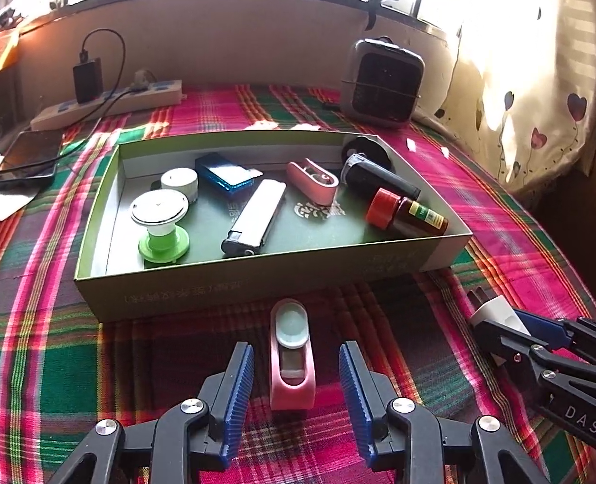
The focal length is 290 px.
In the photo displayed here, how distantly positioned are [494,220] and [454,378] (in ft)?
0.744

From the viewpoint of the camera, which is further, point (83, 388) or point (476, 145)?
point (476, 145)

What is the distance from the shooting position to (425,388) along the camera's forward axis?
0.132m

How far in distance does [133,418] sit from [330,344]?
10.5 cm

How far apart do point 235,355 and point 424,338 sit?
0.114 m

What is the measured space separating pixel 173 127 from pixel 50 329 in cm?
26.7

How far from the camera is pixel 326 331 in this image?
0.490ft

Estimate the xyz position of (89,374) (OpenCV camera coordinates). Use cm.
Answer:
(-10.3, 6.2, 10.6)

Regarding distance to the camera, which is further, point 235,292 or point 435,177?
point 435,177

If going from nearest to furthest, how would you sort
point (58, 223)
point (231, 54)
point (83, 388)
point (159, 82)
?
point (83, 388) → point (58, 223) → point (159, 82) → point (231, 54)

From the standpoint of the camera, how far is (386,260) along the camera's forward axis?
0.546 feet

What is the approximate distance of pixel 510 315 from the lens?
150 millimetres

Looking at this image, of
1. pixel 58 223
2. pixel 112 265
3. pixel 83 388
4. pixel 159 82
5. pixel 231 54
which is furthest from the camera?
pixel 231 54

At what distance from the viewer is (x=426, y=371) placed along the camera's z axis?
0.140 m

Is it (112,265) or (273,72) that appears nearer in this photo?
(112,265)

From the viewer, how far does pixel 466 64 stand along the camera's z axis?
48.4 cm

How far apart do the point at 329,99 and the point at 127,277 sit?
1.587 feet

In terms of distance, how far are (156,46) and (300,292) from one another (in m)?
0.523

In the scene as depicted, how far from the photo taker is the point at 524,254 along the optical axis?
0.247 meters

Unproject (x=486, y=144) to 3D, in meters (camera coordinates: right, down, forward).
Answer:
(0.397, -0.219, 0.506)

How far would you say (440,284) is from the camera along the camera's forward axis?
0.189 m

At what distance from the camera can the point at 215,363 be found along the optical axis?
0.415ft

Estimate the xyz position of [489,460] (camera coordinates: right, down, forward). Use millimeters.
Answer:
(47, 51, 44)
